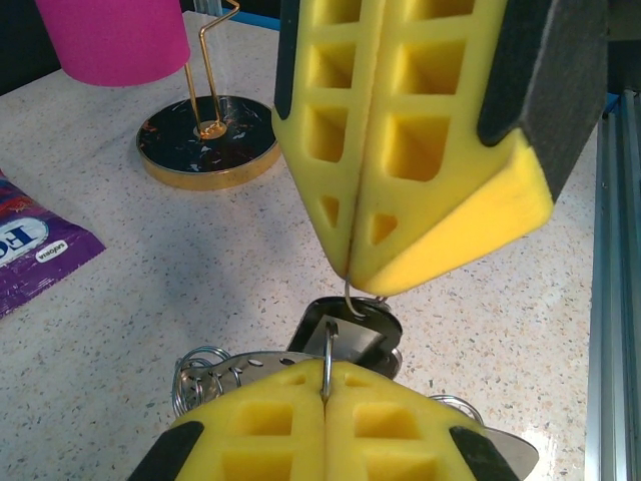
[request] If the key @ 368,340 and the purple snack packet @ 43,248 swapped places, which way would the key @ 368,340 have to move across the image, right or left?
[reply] left
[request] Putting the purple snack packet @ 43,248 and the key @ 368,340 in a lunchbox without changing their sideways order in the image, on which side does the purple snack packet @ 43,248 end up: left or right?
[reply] left
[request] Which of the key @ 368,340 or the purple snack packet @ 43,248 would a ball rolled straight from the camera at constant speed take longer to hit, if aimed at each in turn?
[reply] the purple snack packet
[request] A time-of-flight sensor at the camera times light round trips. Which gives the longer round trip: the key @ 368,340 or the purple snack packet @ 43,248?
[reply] the purple snack packet
